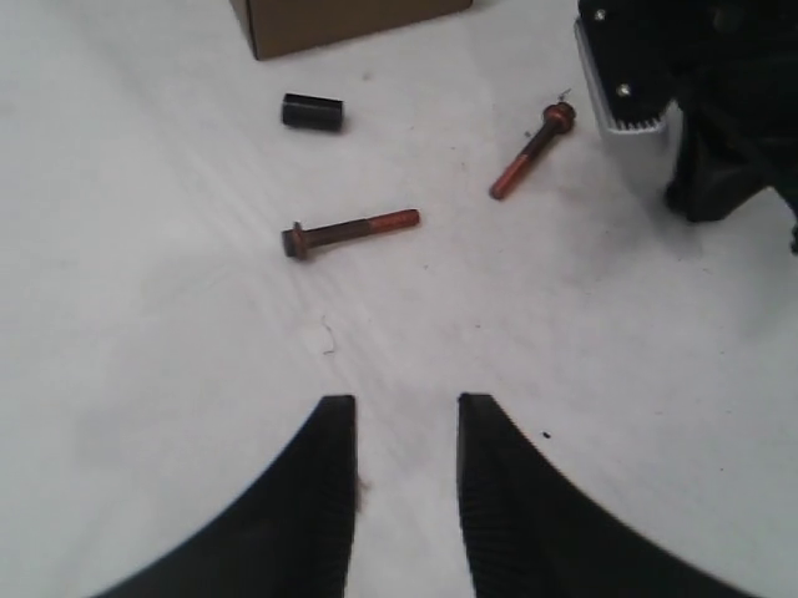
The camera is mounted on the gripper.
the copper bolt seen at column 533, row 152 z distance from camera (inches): 13.9
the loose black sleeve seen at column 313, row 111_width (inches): 0.7
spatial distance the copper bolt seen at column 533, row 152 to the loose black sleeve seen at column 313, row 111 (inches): 5.0
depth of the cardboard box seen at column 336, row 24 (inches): 14.9
